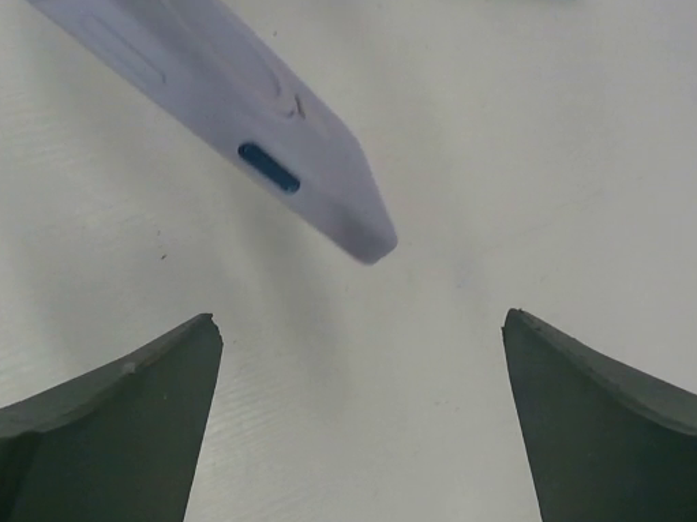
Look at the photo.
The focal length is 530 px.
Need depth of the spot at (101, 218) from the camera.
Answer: 27.2 centimeters, roughly.
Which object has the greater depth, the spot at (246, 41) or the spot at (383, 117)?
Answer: The more distant is the spot at (383, 117).
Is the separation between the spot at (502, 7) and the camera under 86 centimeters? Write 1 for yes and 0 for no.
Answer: 1
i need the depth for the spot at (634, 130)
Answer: 40.7 centimeters or so.
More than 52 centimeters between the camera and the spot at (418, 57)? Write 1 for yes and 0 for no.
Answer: 0
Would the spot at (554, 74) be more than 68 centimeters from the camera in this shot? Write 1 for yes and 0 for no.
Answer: 0
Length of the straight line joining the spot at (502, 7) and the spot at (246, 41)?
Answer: Somewhere around 29.0 centimeters.
